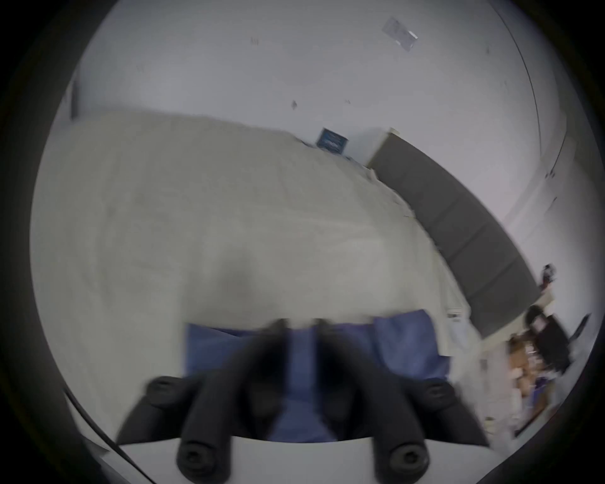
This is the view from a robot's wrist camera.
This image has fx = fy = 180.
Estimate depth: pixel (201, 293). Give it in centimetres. 21.5 centimetres
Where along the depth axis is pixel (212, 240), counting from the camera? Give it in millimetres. 277 millimetres
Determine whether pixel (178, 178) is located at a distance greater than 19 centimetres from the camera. yep
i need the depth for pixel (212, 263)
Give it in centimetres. 25.1 centimetres
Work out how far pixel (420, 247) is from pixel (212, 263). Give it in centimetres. 59.2 centimetres
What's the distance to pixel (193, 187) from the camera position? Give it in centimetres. 34.2 centimetres
